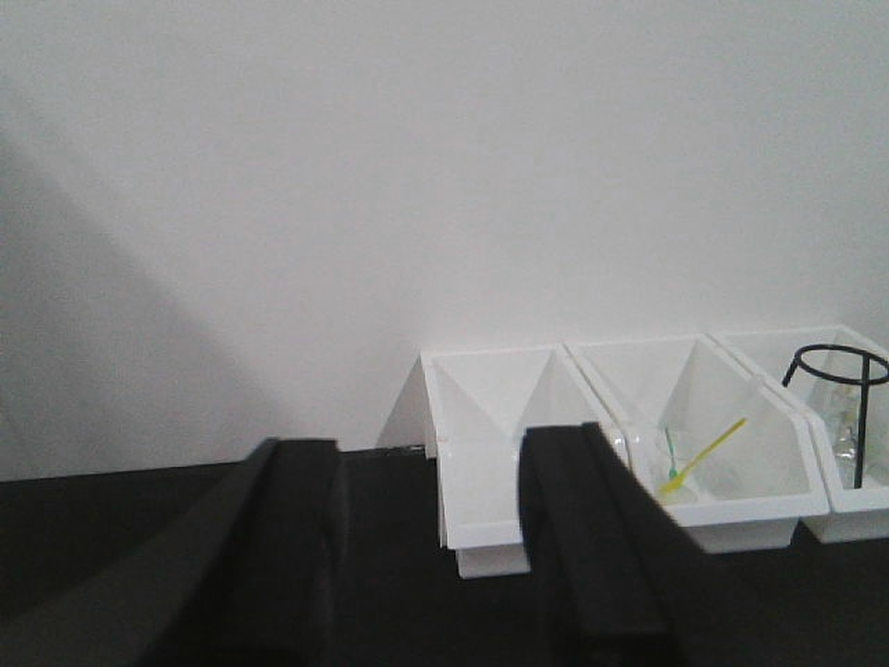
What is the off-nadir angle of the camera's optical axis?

66 degrees

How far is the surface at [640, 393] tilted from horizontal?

85 degrees

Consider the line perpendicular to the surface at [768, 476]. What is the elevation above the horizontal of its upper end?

11 degrees

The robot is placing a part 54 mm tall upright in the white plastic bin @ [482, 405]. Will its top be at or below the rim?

yes

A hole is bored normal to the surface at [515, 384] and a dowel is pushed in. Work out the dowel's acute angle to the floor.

3 degrees

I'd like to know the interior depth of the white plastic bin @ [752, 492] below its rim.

99 mm

